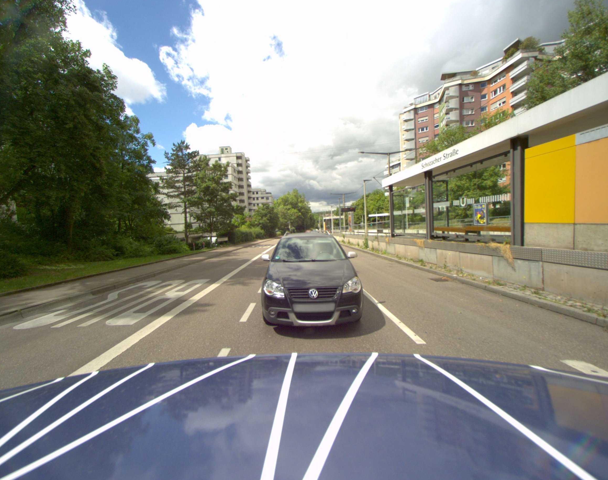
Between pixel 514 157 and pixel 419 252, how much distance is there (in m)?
4.95

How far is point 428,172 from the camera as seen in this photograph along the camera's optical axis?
28.0ft

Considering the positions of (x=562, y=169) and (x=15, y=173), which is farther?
(x=15, y=173)

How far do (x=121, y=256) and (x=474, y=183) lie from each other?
131 feet

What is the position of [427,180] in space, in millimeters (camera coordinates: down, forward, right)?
(-2212, 8909, 4507)

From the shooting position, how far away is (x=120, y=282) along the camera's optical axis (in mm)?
7954

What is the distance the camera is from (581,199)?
167 inches

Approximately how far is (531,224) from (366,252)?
1020 cm

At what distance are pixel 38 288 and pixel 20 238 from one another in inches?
424

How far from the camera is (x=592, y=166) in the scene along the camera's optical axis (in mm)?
4050

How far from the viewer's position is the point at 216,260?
14364 millimetres

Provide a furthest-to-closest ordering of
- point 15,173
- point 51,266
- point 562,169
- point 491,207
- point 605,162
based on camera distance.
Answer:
1. point 51,266
2. point 15,173
3. point 491,207
4. point 562,169
5. point 605,162

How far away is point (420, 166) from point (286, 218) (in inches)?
2545

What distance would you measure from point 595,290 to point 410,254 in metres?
6.39

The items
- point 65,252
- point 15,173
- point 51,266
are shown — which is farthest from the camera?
point 65,252

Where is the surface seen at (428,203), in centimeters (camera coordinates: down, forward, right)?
(-138, 904, 458)

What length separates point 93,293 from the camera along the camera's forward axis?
649 cm

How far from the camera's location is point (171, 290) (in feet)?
23.6

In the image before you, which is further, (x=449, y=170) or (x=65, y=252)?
(x=65, y=252)

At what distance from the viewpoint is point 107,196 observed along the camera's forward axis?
13768 mm

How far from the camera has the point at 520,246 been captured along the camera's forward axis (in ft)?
17.9

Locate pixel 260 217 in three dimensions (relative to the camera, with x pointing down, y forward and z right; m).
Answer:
(-4.68, 48.69, -9.21)

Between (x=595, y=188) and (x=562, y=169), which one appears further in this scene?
(x=562, y=169)
